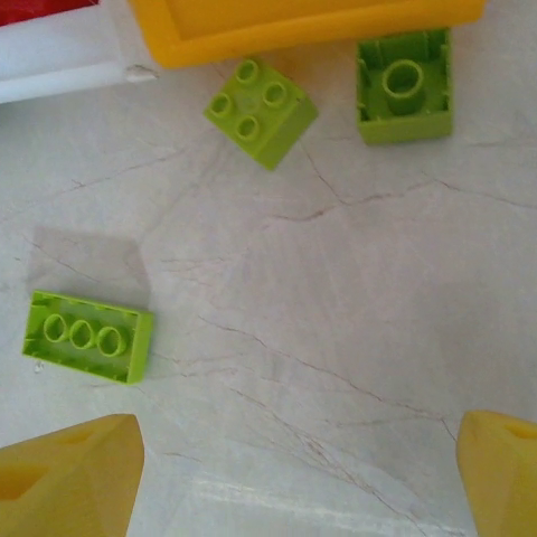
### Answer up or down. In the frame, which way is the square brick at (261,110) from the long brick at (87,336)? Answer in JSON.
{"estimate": "up"}

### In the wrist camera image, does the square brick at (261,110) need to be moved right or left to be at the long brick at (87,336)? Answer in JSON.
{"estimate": "left"}

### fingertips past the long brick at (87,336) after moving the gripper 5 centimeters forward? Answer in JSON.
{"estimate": false}

